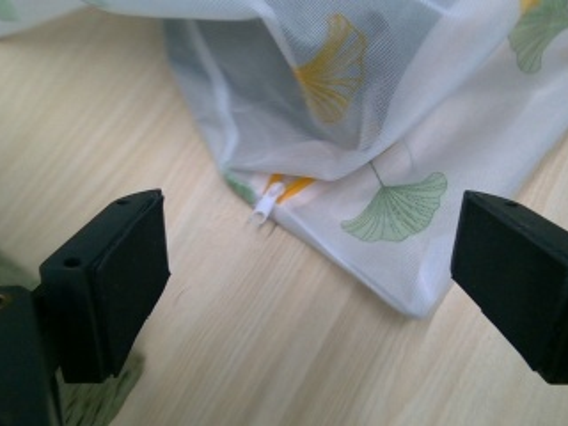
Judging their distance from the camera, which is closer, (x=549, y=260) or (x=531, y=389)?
(x=549, y=260)

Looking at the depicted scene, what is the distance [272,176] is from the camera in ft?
0.70

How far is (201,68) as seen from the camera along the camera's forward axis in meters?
0.24

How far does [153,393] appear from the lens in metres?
0.18

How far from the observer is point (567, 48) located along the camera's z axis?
216 mm

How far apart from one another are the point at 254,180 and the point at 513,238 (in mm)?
150

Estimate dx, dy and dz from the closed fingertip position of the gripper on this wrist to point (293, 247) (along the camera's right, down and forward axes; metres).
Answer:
(-0.004, 0.011, 0.091)

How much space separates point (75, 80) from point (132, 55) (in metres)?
0.04

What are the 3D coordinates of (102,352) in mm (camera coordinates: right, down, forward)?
(-35, 27, 74)

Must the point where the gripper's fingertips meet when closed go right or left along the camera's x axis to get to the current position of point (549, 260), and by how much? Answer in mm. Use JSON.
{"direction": "right", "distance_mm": 41}

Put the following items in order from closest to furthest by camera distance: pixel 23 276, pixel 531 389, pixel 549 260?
pixel 549 260
pixel 531 389
pixel 23 276

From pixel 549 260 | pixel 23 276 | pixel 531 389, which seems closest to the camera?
pixel 549 260

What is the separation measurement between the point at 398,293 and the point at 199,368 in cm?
10.4

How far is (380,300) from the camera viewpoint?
192mm

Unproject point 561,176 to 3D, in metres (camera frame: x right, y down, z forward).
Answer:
(0.146, -0.019, 0.201)

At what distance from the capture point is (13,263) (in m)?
0.21

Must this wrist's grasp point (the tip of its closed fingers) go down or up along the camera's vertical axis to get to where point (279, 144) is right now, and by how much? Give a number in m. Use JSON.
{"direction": "up", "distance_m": 0.046}

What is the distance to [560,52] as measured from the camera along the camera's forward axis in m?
0.22

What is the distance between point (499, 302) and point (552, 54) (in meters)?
0.20

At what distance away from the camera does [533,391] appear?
172 millimetres

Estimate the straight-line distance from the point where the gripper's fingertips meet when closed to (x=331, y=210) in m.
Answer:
0.10

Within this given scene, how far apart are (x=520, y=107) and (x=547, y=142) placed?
0.02 metres

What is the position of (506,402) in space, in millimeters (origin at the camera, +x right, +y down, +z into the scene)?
(100, 85, 172)

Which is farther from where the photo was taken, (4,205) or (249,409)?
(4,205)

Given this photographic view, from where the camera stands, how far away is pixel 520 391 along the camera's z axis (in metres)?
0.17

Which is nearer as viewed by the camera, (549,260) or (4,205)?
(549,260)
